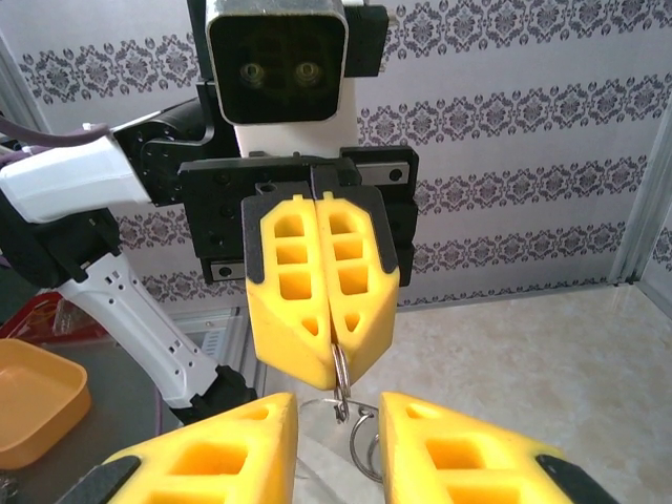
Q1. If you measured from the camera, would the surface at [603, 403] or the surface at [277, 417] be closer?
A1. the surface at [277, 417]

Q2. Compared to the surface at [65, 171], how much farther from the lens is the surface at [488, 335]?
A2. around 40.1 centimeters

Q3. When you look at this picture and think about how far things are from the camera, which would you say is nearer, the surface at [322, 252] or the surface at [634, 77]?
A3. the surface at [322, 252]

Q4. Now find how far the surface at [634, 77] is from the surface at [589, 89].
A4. around 6.9 centimeters

